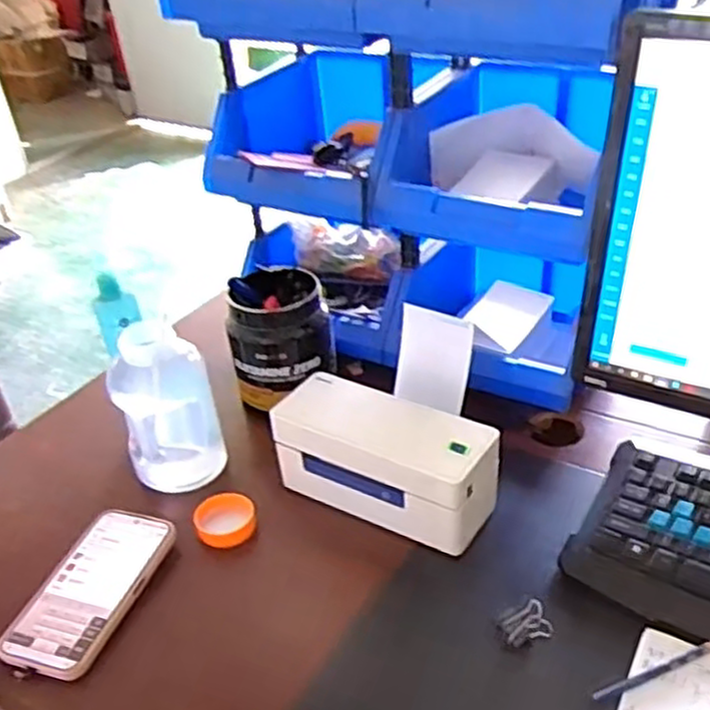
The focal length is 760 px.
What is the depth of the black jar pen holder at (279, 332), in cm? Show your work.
Opposite edges: (267, 268), (267, 413)
Real size ≈ 15.9 cm
Size in pixels = 413 - 268 = 145 px
Depth = focal length * real size / size in pixels = 760 * 15.9 / 145 = 83.3 cm
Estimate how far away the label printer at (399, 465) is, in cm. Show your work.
Opposite edges: (269, 418), (497, 499)
Real size ≈ 22.5 cm
Size in pixels = sqrt((497 - 269)^2 + (499 - 418)^2) = 242 px
Depth = focal length * real size / size in pixels = 760 * 22.5 / 242 = 70.7 cm
